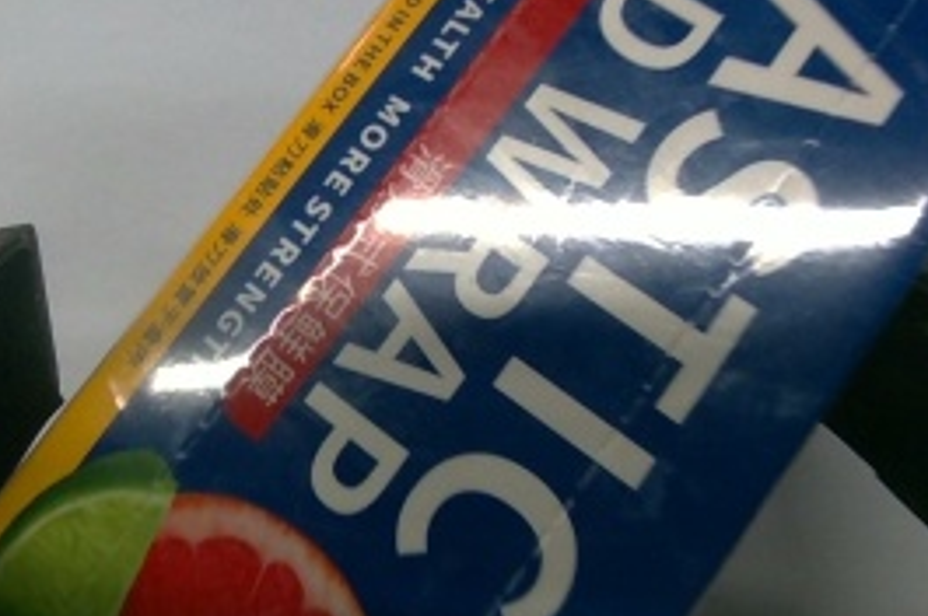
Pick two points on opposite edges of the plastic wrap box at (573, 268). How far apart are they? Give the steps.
Actual size ≈ 5.1 cm
Opposite edges: (331, 76), (798, 446)
Apparent size = √((798 - 331)² + (446 - 76)²) = 596 px
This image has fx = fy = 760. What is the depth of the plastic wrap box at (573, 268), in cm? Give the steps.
Depth = focal length × actual size / apparent size = 760 × 5.1 / 596 = 6.5 cm
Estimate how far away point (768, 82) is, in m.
0.07
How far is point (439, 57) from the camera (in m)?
0.07
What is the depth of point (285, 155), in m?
0.07
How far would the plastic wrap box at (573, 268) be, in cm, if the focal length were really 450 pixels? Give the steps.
Depth = focal length × actual size / apparent size = 450 × 5.1 / 596 = 3.9 cm
